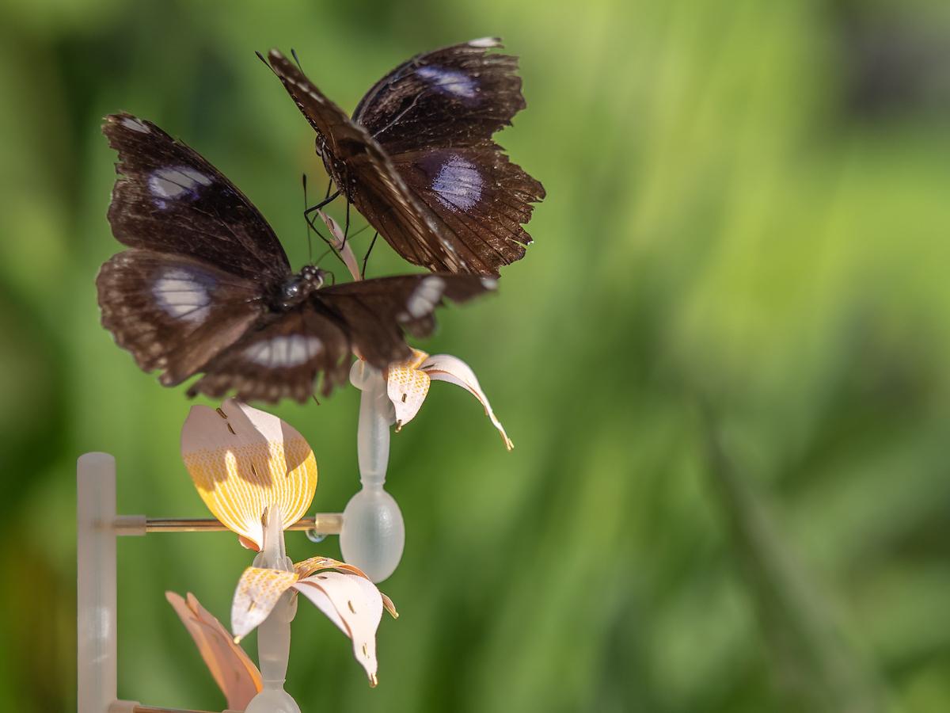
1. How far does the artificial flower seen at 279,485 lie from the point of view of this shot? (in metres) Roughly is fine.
0.26 metres
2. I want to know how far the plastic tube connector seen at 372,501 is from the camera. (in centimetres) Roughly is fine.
27 centimetres
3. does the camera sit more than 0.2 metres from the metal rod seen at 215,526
yes
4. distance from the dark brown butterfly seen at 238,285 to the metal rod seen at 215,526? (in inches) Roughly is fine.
2 inches
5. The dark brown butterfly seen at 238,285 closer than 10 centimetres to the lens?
no
